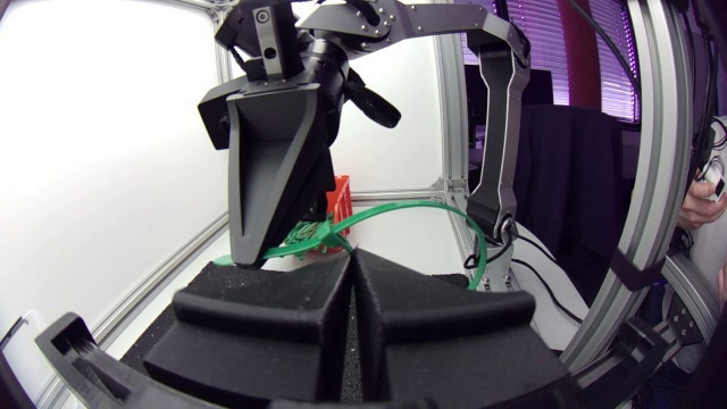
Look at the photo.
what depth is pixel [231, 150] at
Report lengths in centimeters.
10.8cm
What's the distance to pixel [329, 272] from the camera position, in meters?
0.072m
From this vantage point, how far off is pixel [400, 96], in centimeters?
73.0cm
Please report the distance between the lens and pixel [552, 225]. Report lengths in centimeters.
75.6cm
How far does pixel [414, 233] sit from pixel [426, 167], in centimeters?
25.6cm
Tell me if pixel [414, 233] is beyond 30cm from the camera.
Yes
